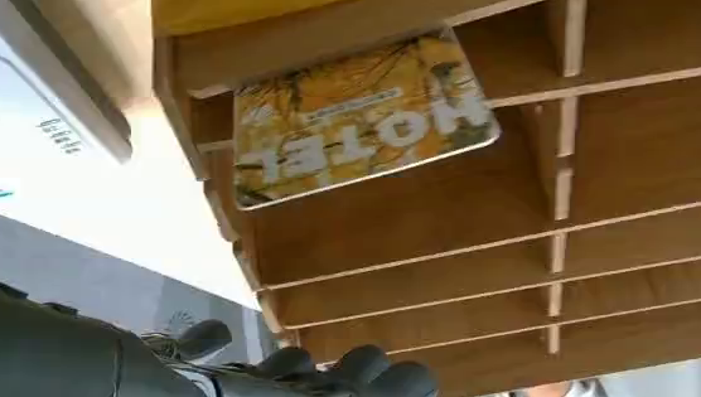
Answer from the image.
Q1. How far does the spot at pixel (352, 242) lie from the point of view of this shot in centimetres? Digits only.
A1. 18.7

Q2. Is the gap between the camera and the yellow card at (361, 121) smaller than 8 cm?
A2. no

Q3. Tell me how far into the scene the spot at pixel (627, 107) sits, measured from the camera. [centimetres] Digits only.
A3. 19.5

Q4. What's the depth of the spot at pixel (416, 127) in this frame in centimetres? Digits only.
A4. 11.4

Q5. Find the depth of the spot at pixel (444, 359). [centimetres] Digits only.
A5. 23.8

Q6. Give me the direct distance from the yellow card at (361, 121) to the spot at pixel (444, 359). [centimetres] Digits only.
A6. 15.2

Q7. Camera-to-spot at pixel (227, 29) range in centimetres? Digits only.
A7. 14.0

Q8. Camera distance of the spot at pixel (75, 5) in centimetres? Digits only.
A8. 18.8

